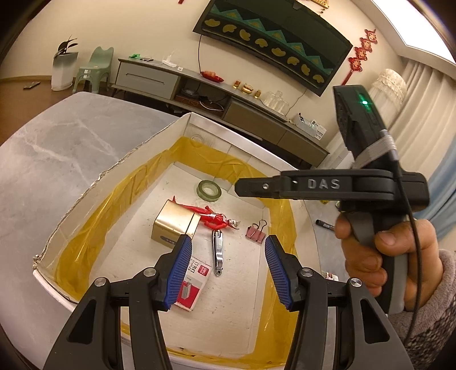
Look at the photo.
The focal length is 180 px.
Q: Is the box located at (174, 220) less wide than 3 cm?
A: No
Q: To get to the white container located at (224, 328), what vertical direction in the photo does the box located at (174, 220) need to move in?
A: down
